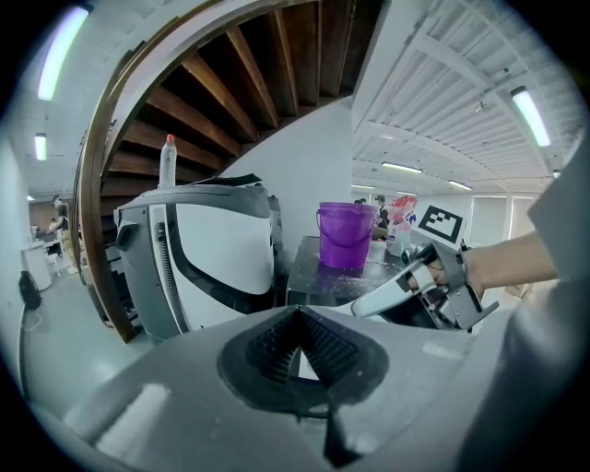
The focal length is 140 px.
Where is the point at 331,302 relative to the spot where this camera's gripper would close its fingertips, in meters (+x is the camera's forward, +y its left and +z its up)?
(0.125, -0.056, -0.065)

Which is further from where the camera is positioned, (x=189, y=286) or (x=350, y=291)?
(x=189, y=286)

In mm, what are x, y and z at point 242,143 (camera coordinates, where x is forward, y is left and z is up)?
(1373, 613, 1091)

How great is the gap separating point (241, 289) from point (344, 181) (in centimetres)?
156.1

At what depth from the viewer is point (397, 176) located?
11.180 ft

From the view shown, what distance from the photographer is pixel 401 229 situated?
44.7cm

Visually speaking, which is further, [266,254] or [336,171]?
[336,171]

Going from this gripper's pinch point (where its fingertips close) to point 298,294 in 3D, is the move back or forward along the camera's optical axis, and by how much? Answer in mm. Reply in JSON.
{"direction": "forward", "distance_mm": 133}

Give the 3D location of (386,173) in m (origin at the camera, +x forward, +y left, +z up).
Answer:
(3.441, -2.643, 1.868)

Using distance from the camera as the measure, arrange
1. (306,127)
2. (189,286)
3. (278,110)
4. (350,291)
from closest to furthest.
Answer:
(350,291), (189,286), (278,110), (306,127)

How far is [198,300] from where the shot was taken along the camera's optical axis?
376mm

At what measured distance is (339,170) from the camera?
148.2cm

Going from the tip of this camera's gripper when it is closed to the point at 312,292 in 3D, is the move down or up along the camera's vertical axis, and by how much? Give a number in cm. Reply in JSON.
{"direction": "down", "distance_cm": 4.5}

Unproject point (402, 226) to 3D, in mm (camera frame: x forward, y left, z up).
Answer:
(448, -398, 43)

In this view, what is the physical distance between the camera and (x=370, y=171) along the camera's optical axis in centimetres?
347.4

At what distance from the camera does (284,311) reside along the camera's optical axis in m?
0.100

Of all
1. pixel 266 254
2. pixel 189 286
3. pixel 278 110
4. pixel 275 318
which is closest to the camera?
pixel 275 318

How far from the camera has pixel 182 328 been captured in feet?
1.221

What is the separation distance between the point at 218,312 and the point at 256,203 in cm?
39.3

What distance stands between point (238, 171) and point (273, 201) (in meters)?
0.747

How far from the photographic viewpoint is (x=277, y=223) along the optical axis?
1.226 metres

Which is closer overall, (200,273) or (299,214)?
(200,273)

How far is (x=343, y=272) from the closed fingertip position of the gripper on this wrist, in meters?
0.238

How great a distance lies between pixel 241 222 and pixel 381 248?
1.836 feet

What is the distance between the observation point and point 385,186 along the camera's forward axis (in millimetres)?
3704

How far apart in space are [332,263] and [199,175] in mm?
1803

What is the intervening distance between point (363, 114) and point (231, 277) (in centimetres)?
226.9
